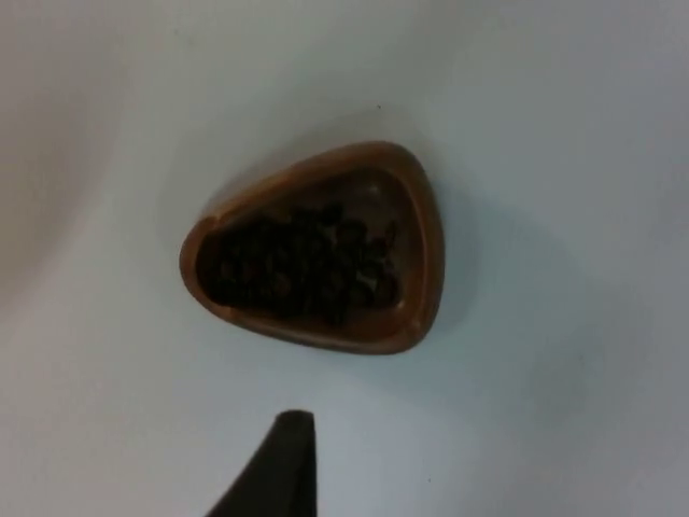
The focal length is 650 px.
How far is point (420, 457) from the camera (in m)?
0.261
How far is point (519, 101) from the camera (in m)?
0.246
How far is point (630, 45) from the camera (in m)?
0.244
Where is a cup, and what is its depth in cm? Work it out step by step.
Location: (425, 247)
Edge pixels: (181, 248), (444, 248)
Span in pixels = 444 - 181 = 263 px
Real span ~ 9.5 cm
Depth = focal length * real span / span in pixels = 650 * 9.5 / 263 = 23.5 cm
